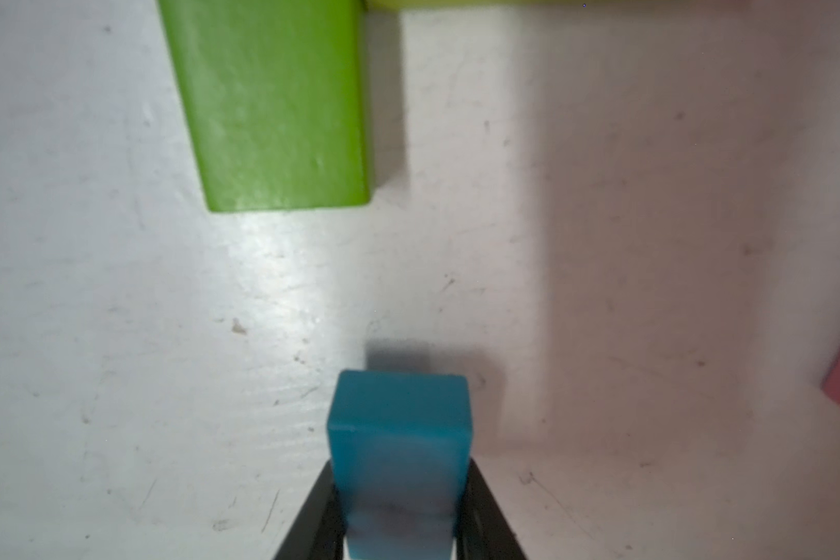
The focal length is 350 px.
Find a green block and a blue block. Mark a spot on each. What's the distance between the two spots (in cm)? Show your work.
Green block: at (263, 31), depth ~ 5.4 cm
Blue block: at (400, 418), depth ~ 7.2 cm
Difference across the image ~ 6.6 cm
Depth difference = 7.2 - 5.4 = 1.8 cm
Straight-line distance = sqrt(difference across the image**2 + depth difference**2) = sqrt(6.6**2 + 1.8**2) = 6.8 cm
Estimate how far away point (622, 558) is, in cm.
12.8
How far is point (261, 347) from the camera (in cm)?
9.1
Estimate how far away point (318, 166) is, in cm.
6.1
